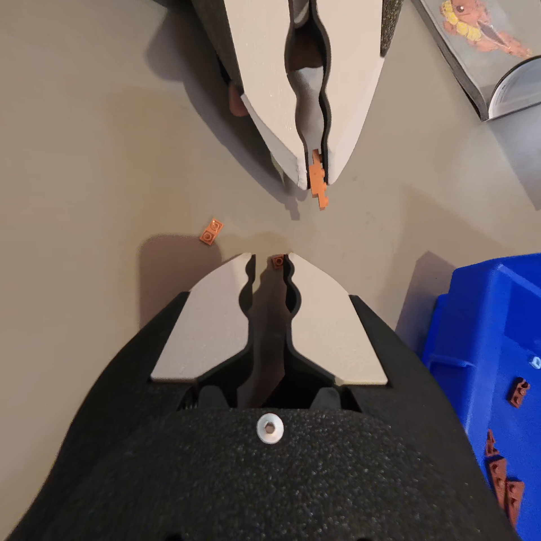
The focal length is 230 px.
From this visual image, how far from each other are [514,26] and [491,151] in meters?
0.201

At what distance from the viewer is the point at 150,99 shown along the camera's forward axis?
0.509 feet

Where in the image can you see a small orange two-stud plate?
[278, 261]

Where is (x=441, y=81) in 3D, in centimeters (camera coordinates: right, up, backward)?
(17.3, 19.0, -22.9)

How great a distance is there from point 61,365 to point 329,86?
190 millimetres

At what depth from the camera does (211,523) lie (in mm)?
38

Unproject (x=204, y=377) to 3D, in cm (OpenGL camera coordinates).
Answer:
(-1.8, -3.0, -6.3)

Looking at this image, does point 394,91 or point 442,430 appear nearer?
point 442,430

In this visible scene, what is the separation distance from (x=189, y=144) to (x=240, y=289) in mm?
119

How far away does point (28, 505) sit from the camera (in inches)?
4.09

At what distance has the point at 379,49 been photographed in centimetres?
9.8

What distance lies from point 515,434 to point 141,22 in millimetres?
407

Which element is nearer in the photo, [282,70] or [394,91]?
[282,70]

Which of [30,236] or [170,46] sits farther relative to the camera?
[170,46]

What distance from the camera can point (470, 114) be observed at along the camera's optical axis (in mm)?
230

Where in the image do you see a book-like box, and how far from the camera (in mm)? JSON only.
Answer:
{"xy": [468, 58], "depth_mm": 237}

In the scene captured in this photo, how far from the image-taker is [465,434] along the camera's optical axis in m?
0.053

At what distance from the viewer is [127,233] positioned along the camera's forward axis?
0.136 metres

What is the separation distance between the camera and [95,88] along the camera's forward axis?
5.83 inches
